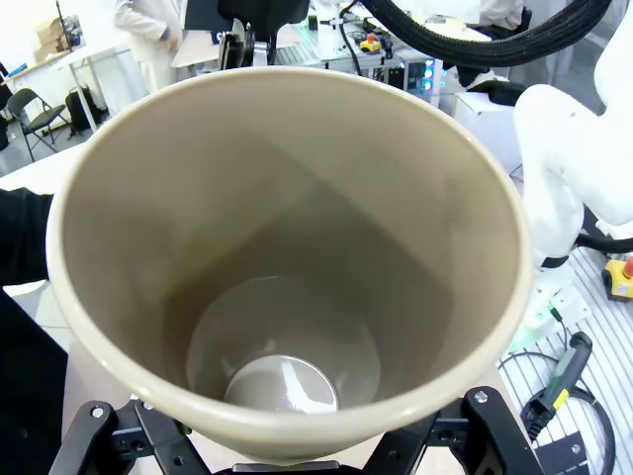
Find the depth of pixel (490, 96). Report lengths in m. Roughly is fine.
1.7 m

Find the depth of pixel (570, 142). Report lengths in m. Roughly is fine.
0.4 m

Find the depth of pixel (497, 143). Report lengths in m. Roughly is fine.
1.9 m

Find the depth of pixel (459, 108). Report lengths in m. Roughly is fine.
1.8 m

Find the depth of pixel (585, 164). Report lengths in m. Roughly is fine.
0.4 m

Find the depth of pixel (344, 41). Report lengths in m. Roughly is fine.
1.6 m

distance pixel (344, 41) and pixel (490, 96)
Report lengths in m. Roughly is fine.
0.9 m

